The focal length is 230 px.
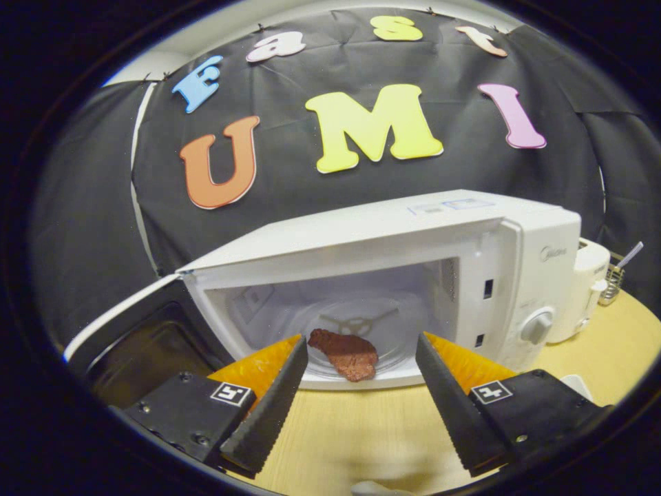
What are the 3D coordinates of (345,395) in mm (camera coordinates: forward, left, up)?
(248, -15, -236)

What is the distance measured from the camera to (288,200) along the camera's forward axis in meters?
0.593

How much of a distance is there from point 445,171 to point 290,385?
0.622m

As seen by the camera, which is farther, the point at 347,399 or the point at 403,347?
the point at 403,347

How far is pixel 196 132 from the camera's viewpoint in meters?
0.592

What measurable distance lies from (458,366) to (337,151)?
0.597 meters

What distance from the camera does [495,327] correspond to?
0.161m

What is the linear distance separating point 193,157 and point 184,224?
0.272 m

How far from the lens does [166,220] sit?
0.678 meters

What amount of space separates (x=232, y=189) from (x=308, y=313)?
1.582ft

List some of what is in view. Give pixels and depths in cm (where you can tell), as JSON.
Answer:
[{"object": "small wire holder", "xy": [613, 282]}, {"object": "white appliance", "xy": [580, 288]}, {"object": "glass turntable", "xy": [385, 338]}, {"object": "food", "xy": [344, 353], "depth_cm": 28.7}, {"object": "microwave oven", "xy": [391, 269]}]

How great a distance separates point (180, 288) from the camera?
0.600ft

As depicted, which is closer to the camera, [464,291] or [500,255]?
[500,255]

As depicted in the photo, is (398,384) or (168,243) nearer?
(398,384)

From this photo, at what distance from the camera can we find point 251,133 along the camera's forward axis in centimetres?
57.0

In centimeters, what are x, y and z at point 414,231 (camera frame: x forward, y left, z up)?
(14.7, -5.9, 1.4)

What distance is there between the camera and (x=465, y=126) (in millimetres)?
460

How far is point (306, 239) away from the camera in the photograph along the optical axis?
206 mm
